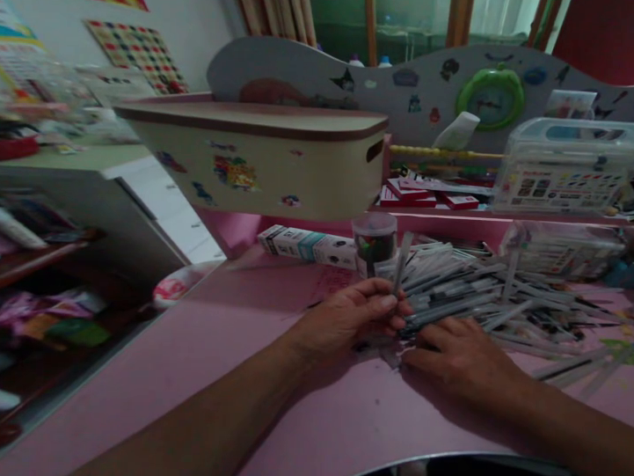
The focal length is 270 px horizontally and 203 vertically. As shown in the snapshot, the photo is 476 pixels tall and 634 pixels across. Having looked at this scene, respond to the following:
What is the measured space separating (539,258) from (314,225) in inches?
15.96

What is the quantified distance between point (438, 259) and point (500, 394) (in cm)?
22.5

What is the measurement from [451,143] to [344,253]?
272 millimetres

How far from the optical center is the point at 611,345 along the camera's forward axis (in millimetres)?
241

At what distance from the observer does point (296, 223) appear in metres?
0.570

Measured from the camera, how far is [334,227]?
54.5cm

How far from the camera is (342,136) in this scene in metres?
0.265

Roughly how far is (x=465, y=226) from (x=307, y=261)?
1.011 feet

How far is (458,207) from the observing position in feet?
1.087

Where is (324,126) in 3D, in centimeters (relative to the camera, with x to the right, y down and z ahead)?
(0.9, -14.2, 27.5)

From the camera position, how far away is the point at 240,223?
0.548 meters

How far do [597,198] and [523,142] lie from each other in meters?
0.148

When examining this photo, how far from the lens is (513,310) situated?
29.1 centimetres

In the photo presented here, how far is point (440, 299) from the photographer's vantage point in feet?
1.090

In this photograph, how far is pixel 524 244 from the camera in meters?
0.329

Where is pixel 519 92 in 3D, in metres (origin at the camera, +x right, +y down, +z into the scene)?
(0.245, -0.250, 0.275)

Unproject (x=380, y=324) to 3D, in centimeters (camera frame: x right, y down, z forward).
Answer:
(7.2, 13.3, 31.4)
